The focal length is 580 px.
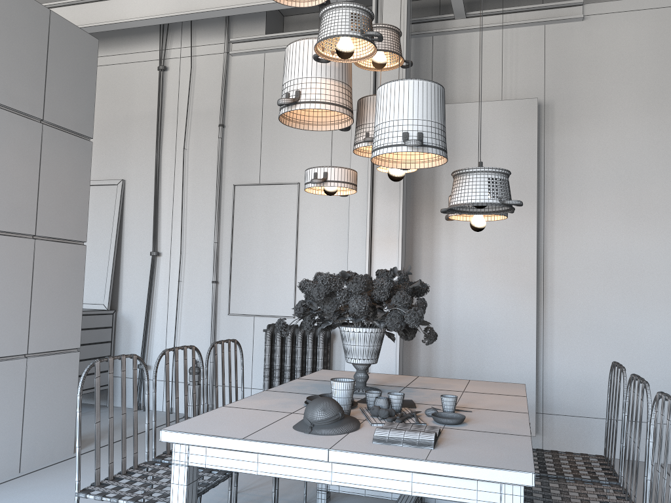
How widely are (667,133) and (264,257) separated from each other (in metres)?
3.74

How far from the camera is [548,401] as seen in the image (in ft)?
16.2

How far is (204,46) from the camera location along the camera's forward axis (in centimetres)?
620

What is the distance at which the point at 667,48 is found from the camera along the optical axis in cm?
486

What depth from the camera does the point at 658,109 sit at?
15.9 ft

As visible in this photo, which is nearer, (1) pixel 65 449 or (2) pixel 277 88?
(1) pixel 65 449

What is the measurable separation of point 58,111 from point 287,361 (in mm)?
2784

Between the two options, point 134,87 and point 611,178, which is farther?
point 134,87

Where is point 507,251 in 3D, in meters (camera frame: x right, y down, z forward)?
(1.47, 0.00, 4.96)

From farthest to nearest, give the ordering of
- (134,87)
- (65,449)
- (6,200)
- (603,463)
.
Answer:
1. (134,87)
2. (65,449)
3. (6,200)
4. (603,463)

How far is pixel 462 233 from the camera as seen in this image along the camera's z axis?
508cm

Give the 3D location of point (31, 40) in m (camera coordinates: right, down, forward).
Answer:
(-2.09, -1.45, 4.00)

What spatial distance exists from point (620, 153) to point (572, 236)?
80cm

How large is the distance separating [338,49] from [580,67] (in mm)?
3266

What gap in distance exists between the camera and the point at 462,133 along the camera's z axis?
5.14 meters

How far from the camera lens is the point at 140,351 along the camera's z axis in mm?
6148

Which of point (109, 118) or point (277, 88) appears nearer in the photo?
point (277, 88)

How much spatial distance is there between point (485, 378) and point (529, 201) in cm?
155

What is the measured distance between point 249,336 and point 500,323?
2.43 metres

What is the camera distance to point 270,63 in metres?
5.95

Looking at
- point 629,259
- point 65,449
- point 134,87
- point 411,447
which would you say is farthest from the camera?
point 134,87

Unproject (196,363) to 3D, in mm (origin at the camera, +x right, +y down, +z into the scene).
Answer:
(-1403, 1137, 5881)

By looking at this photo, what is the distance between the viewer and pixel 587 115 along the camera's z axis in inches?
197
